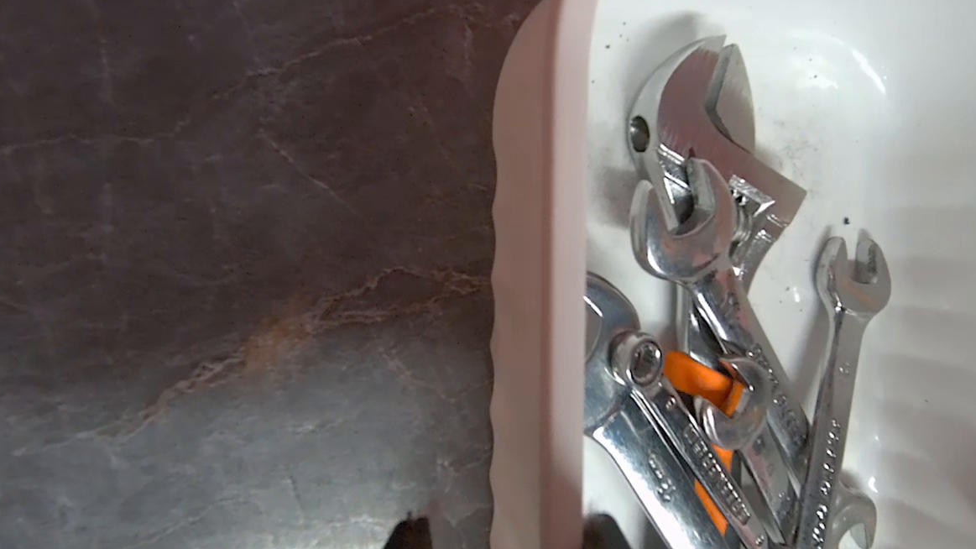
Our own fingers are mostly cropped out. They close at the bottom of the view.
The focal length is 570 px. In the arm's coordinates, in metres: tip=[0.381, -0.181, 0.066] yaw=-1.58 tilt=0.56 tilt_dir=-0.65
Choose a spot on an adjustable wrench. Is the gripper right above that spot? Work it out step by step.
Adjustable wrench: pixel (699, 107)
Where the gripper would land: (503, 543)
Offset right in the picture ≈ 0.071 m
Offset up in the picture ≈ 0.079 m
Picture right, in the arm's axes = (cos(yaw), sin(yaw)) = (cos(-1.58), sin(-1.58)) = (-0.009, -1.000)
Picture up, in the arm's axes = (-sin(yaw), cos(yaw)) = (1.000, -0.009)
Move = offset right · picture right + offset up · picture up = 0.071 · (-0.009, -1.000) + 0.079 · (1.000, -0.009) = (0.078, -0.072) m
Target = tip + move = (0.381, -0.181) + (0.078, -0.072) = (0.459, -0.253) m
Distance to move = √(0.078² + (-0.072)²) = 0.106 m
Lined up (within 0.02 m)? 0.106 ≥ 0.02, so no
